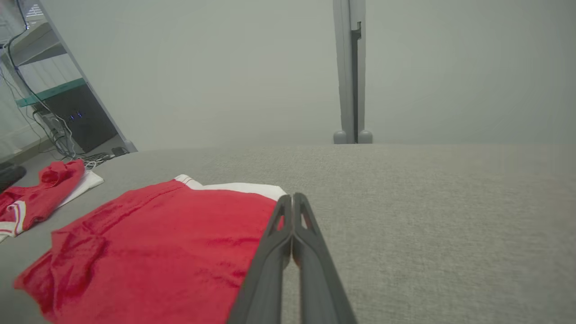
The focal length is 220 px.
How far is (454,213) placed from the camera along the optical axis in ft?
0.63

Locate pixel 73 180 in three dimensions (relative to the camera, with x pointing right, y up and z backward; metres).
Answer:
(-0.404, -0.001, -0.408)

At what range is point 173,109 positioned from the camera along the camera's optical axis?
2.698 ft

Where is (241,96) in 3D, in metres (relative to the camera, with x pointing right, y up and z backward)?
(-0.142, 0.265, -0.698)

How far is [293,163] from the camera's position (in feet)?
1.06

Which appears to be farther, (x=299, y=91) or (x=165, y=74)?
(x=165, y=74)

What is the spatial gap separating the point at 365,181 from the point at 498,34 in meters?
0.47

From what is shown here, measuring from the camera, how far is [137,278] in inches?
5.84

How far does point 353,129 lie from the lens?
2.164 feet

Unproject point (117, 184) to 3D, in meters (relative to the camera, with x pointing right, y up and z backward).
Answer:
(-0.293, -0.007, -0.379)

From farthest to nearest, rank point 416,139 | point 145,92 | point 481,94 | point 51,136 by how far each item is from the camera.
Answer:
point 51,136 > point 145,92 > point 416,139 > point 481,94

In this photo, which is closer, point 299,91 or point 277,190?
point 277,190

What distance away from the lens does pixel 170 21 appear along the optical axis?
2.041ft

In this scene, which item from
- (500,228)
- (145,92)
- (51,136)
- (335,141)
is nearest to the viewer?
(500,228)

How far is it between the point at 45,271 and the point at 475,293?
0.30 meters

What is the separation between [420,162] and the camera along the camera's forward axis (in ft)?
0.88

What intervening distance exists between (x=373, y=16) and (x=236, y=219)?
0.54m

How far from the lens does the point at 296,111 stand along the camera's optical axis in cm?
67.2

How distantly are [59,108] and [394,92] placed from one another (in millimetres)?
2269

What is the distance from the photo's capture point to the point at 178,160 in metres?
0.42

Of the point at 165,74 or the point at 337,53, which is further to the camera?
the point at 165,74

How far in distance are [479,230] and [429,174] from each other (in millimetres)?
85

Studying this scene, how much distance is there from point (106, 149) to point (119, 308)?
2.25 m
